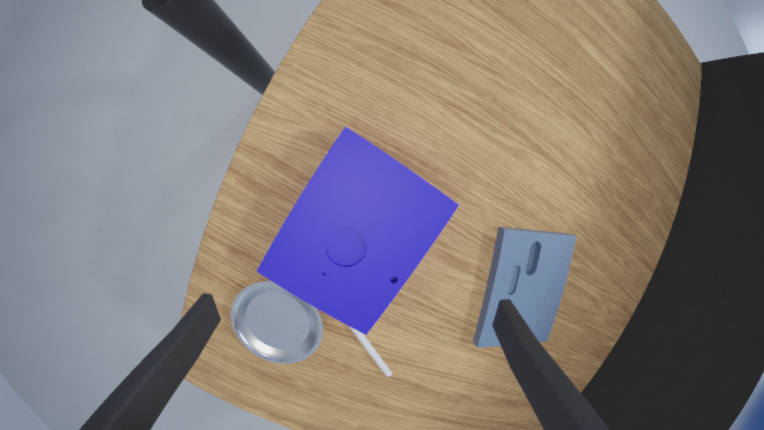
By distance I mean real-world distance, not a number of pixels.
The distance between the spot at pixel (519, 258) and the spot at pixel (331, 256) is 25.6cm.
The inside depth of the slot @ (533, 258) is 1.4cm.
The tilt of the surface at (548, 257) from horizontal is 0°.
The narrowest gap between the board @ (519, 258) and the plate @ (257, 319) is 22.7cm.
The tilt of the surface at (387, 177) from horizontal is 0°.
